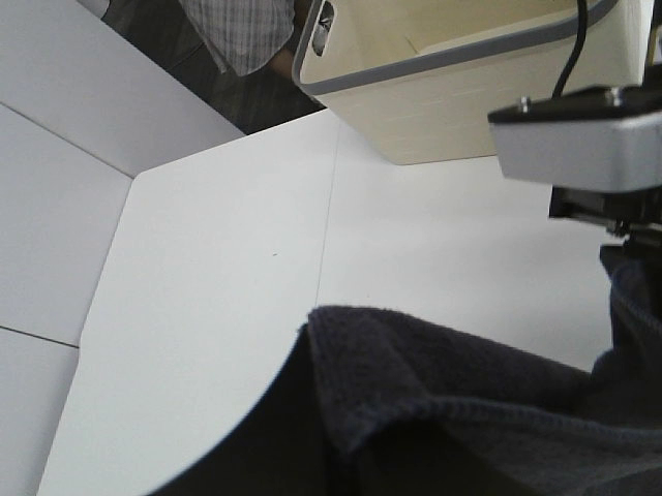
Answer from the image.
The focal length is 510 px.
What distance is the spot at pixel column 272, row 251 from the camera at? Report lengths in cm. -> 79.9 cm from the camera.
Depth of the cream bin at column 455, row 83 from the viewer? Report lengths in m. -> The cream bin at column 455, row 83 sits about 0.495 m away.
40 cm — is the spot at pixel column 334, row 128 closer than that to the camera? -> No.
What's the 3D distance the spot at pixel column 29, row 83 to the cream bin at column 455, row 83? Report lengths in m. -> Close to 0.848 m.
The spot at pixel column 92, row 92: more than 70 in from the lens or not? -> No.
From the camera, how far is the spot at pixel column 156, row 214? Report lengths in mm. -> Estimated at 1045 mm.
